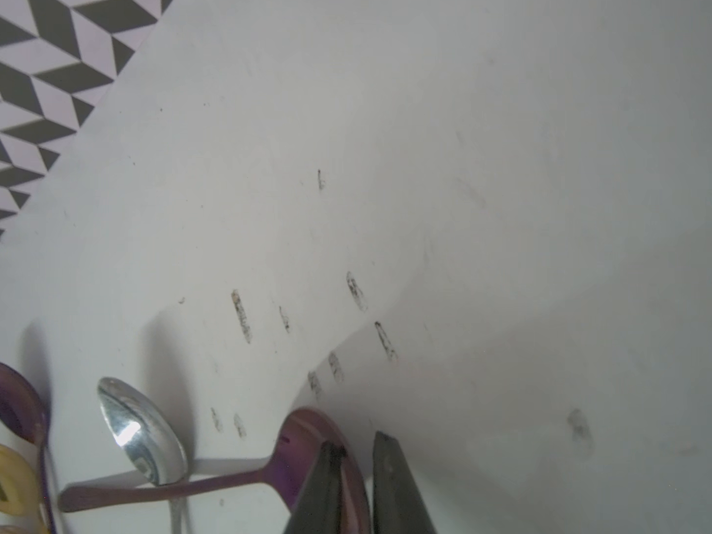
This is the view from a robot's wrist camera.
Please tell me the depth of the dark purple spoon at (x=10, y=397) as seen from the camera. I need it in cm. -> 19.5 centimeters
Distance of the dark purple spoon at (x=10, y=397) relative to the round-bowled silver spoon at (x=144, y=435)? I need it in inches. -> 5.3 inches
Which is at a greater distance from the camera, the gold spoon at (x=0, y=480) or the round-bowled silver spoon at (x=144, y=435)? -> the gold spoon
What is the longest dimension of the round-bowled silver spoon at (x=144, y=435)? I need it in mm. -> 51 millimeters
